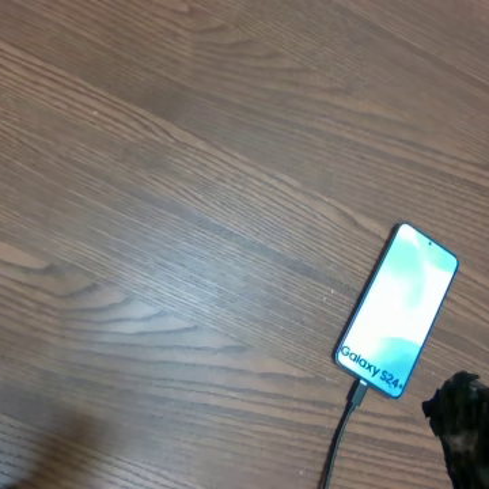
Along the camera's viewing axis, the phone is 419 mm out.
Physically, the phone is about 157 mm in length.
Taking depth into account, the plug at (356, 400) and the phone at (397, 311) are 92 mm apart.
